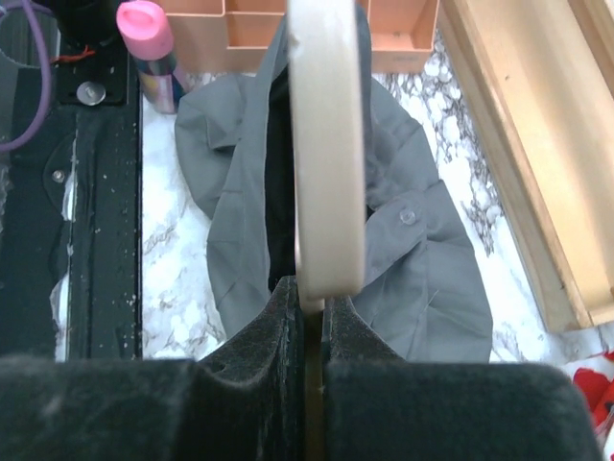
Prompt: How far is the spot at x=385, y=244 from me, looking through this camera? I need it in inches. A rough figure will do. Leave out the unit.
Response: 13

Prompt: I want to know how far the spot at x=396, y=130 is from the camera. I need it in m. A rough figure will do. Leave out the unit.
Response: 0.47

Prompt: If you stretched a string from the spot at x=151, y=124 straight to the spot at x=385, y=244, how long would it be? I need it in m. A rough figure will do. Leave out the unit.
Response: 0.31

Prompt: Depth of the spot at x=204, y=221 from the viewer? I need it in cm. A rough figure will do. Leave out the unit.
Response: 45

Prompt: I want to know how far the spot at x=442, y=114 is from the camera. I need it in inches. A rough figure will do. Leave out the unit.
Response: 20

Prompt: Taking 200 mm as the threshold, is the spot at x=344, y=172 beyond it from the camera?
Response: no

